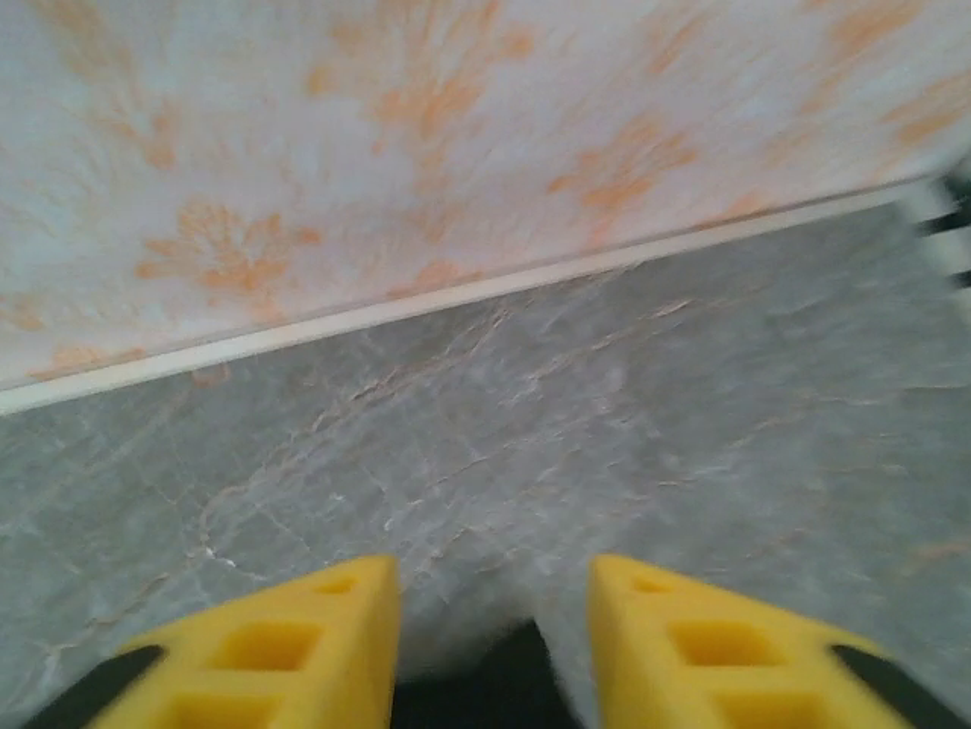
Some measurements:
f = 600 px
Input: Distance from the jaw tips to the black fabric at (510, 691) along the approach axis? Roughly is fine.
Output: 5 cm
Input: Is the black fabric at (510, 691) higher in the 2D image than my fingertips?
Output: no
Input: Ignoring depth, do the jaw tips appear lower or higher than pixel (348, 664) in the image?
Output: higher
